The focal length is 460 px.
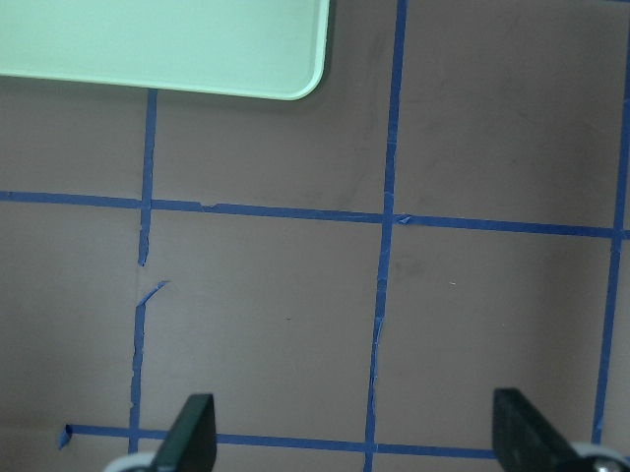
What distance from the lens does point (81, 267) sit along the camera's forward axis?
461 millimetres

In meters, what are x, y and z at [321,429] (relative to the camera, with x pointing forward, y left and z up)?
(0.471, -0.005, -0.198)

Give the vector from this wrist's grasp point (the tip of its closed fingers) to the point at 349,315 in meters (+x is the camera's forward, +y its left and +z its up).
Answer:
(0.306, -0.022, -0.021)

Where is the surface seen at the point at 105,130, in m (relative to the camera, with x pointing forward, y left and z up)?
(0.454, 0.210, 0.107)

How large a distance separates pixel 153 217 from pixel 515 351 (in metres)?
0.39

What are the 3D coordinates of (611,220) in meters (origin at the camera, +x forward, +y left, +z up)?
(0.464, -0.301, 0.017)

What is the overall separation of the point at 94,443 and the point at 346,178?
376 mm

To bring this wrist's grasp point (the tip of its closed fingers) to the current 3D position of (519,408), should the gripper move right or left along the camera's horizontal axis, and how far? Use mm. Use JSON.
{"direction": "right", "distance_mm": 45}

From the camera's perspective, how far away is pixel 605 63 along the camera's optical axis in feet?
1.50

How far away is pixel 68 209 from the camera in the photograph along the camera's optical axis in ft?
1.50

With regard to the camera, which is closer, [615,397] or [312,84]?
[312,84]

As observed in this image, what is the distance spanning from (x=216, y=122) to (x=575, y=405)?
0.47 meters

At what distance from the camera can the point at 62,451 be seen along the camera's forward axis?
0.47 m

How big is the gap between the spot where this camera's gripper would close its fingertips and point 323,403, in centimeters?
33.0

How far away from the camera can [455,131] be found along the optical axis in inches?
18.05

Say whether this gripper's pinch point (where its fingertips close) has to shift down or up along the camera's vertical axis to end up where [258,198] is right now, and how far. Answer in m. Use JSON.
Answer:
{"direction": "up", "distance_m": 0.098}

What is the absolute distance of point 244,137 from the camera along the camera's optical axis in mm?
457

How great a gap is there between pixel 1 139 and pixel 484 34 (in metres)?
0.49

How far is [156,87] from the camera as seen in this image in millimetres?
442

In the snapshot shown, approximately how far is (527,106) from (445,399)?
0.31 meters

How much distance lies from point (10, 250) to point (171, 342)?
18.7 centimetres

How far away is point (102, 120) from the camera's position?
0.45 metres

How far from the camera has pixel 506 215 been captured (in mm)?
463

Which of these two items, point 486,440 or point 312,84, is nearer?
point 312,84
